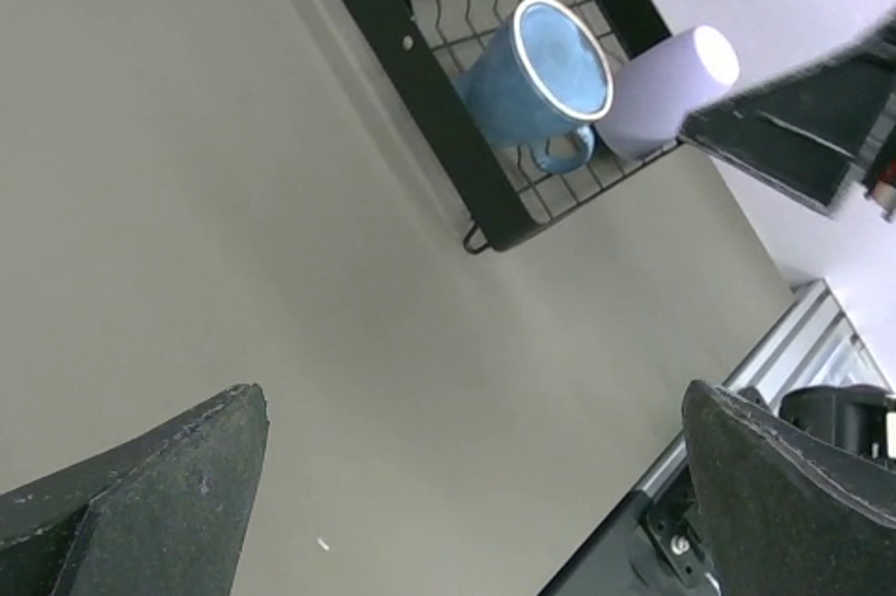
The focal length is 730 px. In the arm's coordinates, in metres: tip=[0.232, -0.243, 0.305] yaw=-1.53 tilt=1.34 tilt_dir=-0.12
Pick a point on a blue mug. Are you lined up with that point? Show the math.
Blue mug: at (539, 86)
Going straight down, the gripper lands at: (176, 537)
Error right in the image ≈ 0.161 m
Error up in the image ≈ 0.283 m
Image right, in the arm's axes = (cos(yaw), sin(yaw)) = (cos(-1.53), sin(-1.53)) = (0.041, -0.999)
Image up, in the arm's axes = (-sin(yaw), cos(yaw)) = (0.999, 0.041)
Move = error right × image right + error up × image up = 0.161 × (0.041, -0.999) + 0.283 × (0.999, 0.041) = (0.289, -0.149) m
New position = tip + move = (0.232, -0.243) + (0.289, -0.149) = (0.521, -0.392) m
Distance to move = √(0.289² + (-0.149)²) = 0.325 m
Lined up (within 0.02 m)? 0.325 ≥ 0.02, so no
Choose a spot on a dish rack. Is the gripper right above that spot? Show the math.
Dish rack: at (418, 43)
Going straight down, the gripper lands at: (176, 537)
Error right in the image ≈ 0.092 m
Error up in the image ≈ 0.320 m
Image right, in the arm's axes = (cos(yaw), sin(yaw)) = (cos(-1.53), sin(-1.53)) = (0.041, -0.999)
Image up, in the arm's axes = (-sin(yaw), cos(yaw)) = (0.999, 0.041)
Move = error right × image right + error up × image up = 0.092 × (0.041, -0.999) + 0.320 × (0.999, 0.041) = (0.323, -0.079) m
New position = tip + move = (0.232, -0.243) + (0.323, -0.079) = (0.555, -0.322) m
Distance to move = √(0.323² + (-0.079)²) = 0.333 m
Lined up (within 0.02 m)? 0.333 ≥ 0.02, so no
